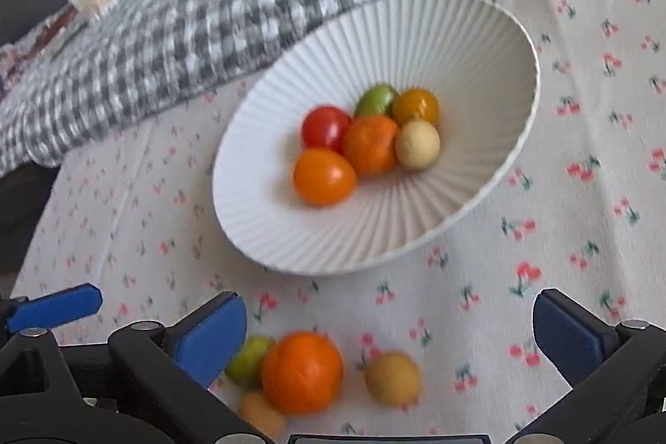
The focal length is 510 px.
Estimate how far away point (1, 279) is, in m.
1.123
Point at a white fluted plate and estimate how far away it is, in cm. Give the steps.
Location: (464, 49)
Edge pixels: (229, 239), (522, 28)
Size in the image = sqrt((522 - 229)^2 + (239 - 28)^2) = 361 px
Real size ≈ 21.0 cm
Distance = focal length * real size / size in the image = 510 * 21.0 / 361 = 29.7 cm
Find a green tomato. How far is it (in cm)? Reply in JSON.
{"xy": [376, 102], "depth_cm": 31.8}
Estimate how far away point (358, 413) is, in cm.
23.2
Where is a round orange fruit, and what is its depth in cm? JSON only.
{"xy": [304, 367], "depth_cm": 22.8}
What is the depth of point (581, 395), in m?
0.067
